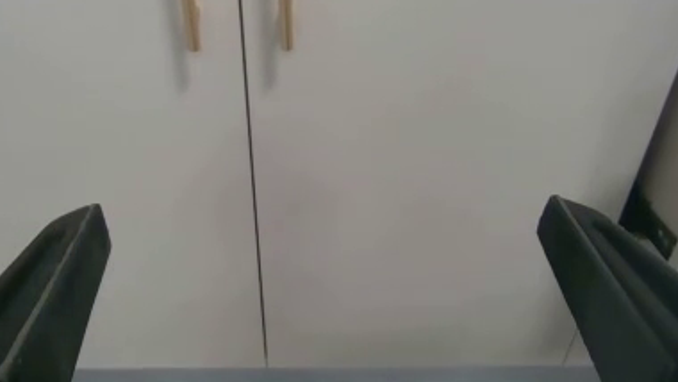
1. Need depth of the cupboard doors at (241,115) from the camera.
565 millimetres
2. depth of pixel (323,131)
581 millimetres
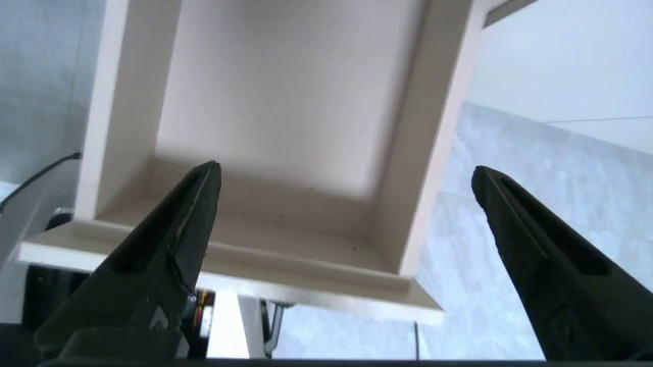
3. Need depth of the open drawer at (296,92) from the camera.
472 millimetres
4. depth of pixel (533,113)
697 millimetres
